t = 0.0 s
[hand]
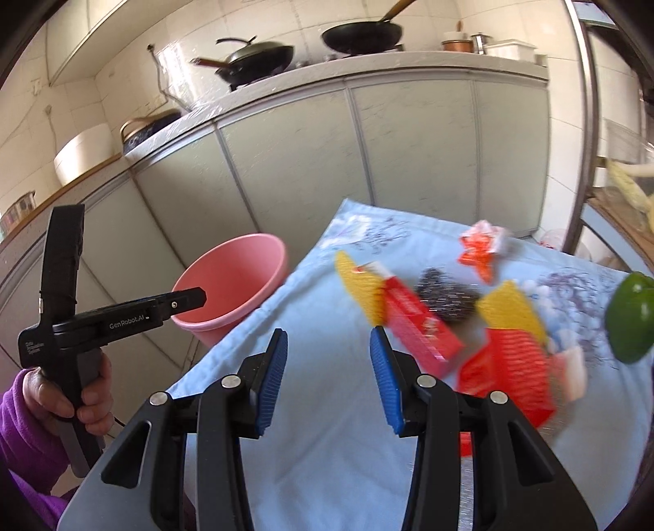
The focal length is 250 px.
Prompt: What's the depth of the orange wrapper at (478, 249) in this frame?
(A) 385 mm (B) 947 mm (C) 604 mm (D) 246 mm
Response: D

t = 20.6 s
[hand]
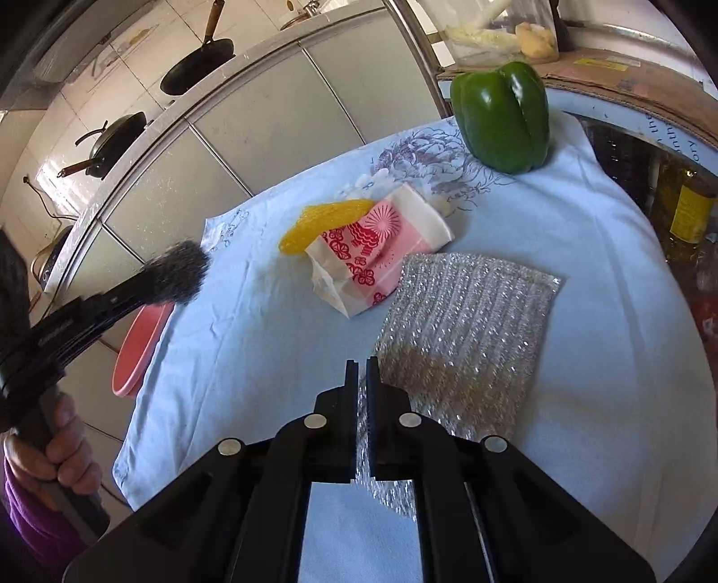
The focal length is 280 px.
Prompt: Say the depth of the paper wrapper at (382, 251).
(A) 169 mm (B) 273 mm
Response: A

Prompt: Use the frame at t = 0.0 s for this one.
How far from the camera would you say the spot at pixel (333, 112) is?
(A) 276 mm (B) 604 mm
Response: B

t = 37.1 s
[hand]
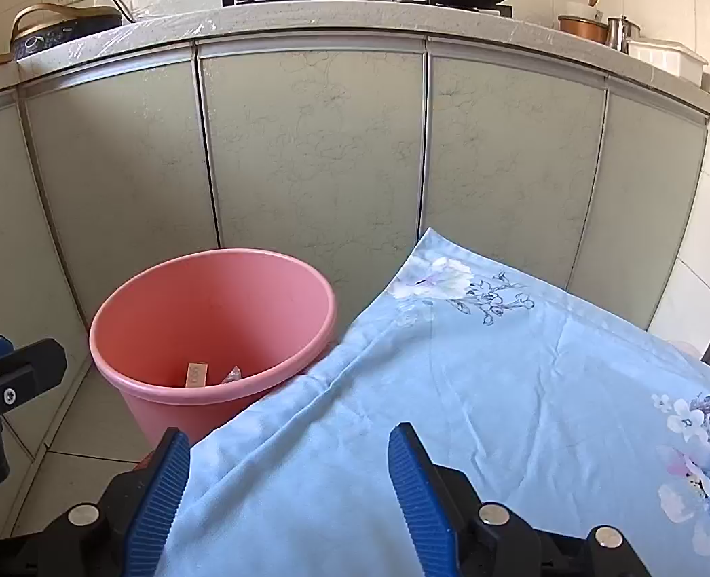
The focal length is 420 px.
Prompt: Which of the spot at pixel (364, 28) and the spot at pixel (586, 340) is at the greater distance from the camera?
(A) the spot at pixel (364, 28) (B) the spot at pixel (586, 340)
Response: A

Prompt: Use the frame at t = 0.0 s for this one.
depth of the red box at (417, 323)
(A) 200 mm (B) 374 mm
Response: A

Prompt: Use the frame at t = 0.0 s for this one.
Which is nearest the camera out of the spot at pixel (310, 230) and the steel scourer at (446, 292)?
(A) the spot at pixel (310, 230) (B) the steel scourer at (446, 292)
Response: B

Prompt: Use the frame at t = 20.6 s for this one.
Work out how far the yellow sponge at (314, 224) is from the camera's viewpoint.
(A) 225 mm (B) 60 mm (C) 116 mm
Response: A

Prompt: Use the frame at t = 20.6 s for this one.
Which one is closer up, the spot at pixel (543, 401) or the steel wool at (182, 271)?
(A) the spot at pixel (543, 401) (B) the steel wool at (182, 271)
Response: A

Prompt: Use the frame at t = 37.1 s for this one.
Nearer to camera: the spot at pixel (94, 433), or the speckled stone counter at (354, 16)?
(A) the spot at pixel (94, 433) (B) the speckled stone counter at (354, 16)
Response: B

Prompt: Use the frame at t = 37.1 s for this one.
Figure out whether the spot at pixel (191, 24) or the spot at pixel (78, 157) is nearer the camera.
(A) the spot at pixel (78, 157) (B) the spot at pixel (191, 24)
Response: B

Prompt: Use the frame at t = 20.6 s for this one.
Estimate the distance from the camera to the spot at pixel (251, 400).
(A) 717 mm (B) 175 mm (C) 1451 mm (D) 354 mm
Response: B

